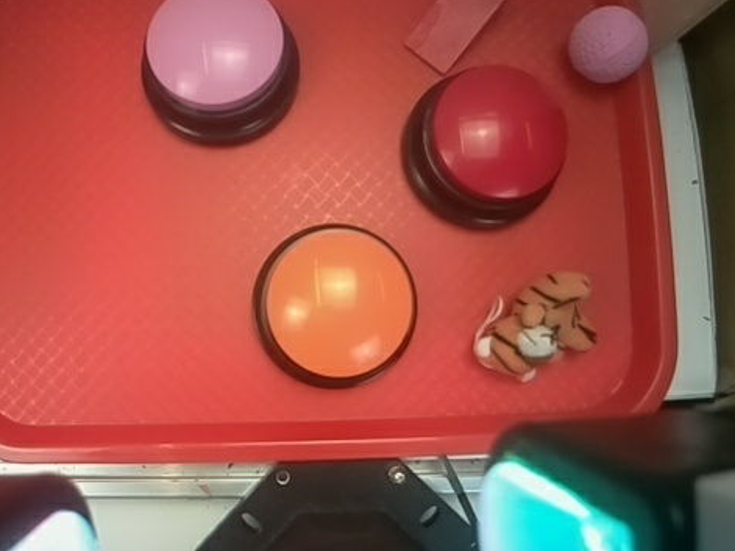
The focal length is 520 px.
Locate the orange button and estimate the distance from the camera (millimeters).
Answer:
[336,300], 259 millimeters

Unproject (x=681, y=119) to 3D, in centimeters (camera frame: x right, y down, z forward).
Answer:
(19.8, -9.9, 34.3)

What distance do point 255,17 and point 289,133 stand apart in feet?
0.203

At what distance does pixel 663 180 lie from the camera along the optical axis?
1.026 feet

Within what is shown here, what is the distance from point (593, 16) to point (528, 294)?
16.3 centimetres

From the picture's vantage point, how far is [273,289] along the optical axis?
25.8cm

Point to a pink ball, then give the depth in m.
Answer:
[606, 46], 0.303 m

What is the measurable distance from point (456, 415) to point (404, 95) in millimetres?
187

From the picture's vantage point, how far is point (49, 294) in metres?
0.264

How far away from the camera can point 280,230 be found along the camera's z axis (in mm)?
290

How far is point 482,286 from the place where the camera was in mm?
304

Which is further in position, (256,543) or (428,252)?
(428,252)

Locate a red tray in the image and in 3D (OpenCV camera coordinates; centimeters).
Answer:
(58, 380), at (-16.9, 5.6, 25.8)

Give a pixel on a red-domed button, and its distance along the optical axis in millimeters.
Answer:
[497, 135], 277 millimeters

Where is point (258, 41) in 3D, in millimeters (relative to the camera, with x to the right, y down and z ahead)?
(-56, -122, 269)

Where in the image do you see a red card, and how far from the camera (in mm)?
(462, 11), 311 mm

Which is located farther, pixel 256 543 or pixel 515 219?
pixel 515 219

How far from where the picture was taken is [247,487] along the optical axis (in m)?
0.267

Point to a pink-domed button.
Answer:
[220, 50]

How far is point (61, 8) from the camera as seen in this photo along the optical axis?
11.31 inches

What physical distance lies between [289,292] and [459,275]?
10.2 centimetres

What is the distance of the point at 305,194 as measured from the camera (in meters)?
0.295
